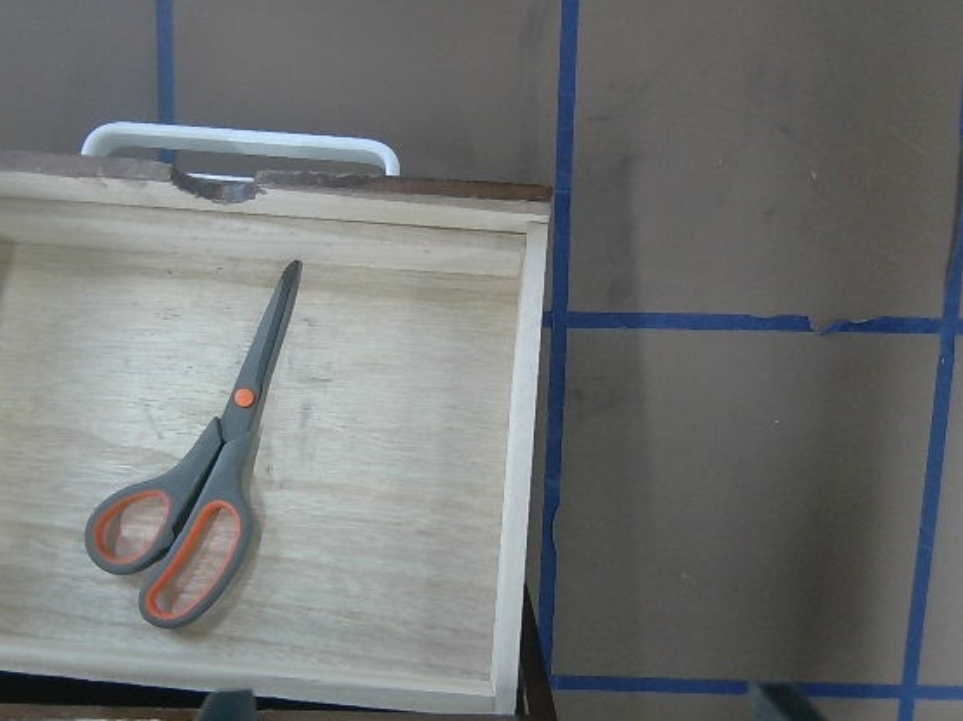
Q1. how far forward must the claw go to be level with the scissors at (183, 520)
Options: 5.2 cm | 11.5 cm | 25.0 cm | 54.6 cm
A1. 25.0 cm

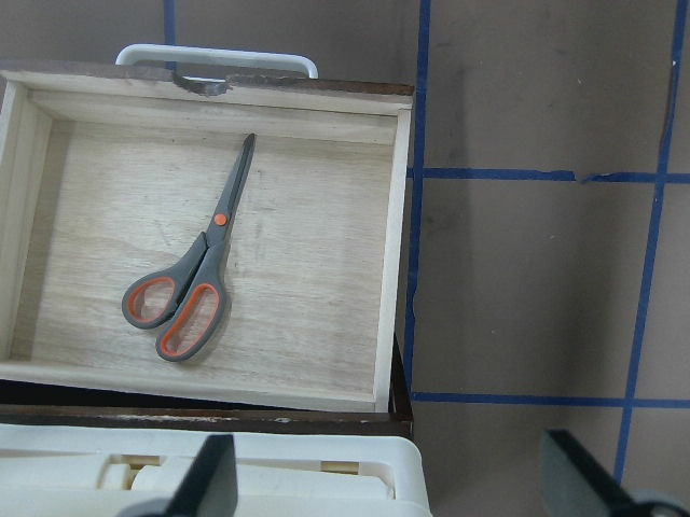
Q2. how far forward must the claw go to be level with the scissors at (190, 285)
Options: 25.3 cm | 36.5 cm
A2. 25.3 cm

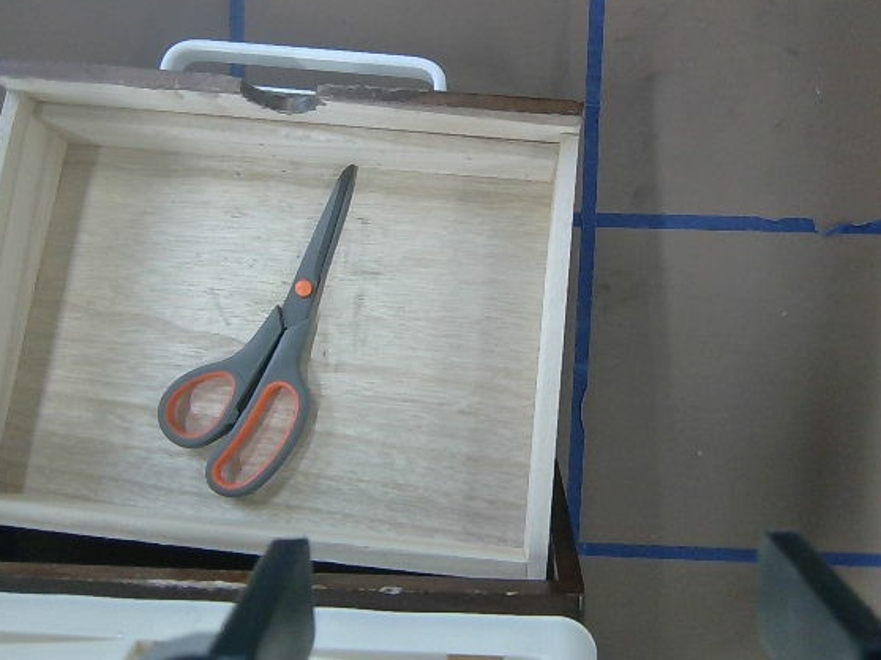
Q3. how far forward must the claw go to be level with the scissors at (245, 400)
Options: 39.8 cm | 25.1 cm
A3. 25.1 cm

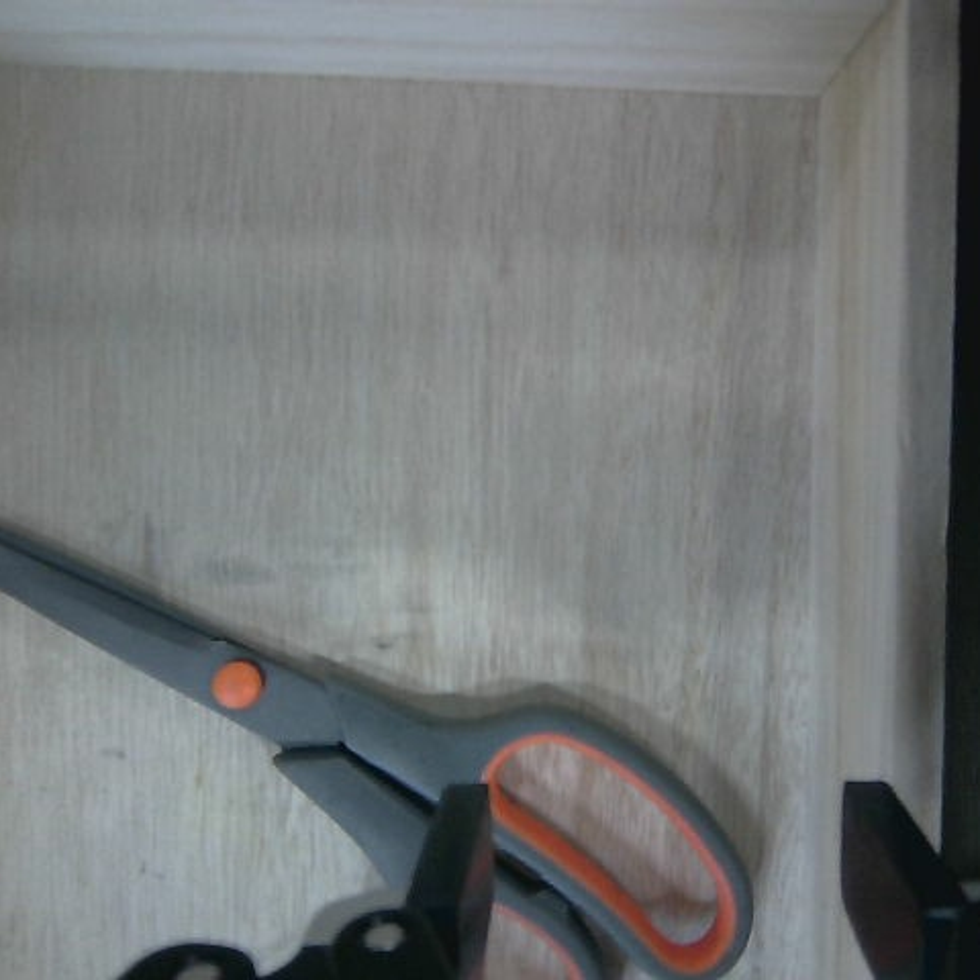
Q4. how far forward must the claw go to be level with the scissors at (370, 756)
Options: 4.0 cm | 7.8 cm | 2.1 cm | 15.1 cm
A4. 4.0 cm

